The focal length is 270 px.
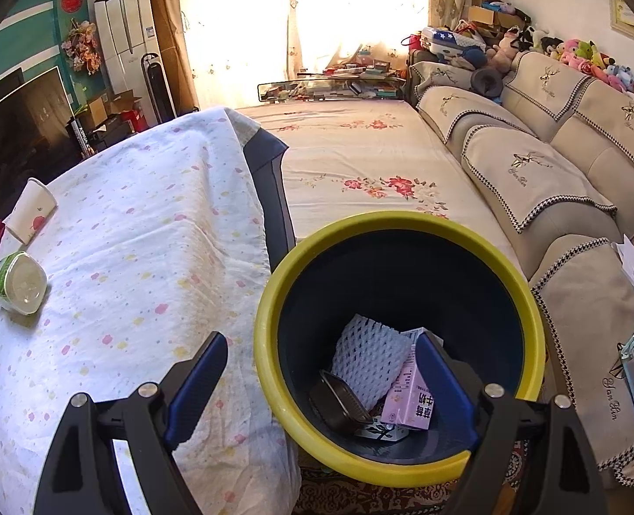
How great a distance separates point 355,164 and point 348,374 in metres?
1.107

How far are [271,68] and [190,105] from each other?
0.884 meters

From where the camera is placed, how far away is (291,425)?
0.140 m

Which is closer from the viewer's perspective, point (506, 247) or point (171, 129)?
point (171, 129)

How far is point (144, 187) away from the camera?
247mm

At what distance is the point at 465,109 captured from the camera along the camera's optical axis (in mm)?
1092

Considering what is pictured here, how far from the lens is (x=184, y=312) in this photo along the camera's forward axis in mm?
151

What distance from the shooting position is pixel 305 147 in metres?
1.371

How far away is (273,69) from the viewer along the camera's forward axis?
2.099 metres

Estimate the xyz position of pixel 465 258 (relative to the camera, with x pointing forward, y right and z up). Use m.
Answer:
(0.233, 0.145, 0.000)

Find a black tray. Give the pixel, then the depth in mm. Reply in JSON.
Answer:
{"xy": [341, 402], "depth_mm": 252}

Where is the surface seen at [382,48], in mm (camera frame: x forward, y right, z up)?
(1922, 608, 1990)

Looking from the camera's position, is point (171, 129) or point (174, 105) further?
point (174, 105)

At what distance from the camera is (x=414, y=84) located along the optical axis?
1.733 metres

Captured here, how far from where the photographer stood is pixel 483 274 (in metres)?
0.222

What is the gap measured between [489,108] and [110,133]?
8.271 feet

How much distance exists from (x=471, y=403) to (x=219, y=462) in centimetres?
13.0

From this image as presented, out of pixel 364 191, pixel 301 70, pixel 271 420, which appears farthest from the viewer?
pixel 301 70

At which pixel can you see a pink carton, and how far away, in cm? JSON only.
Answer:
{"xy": [411, 398], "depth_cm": 25.6}

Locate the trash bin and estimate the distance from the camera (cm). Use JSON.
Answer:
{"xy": [354, 228], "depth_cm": 24.7}

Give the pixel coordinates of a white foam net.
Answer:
(367, 363)
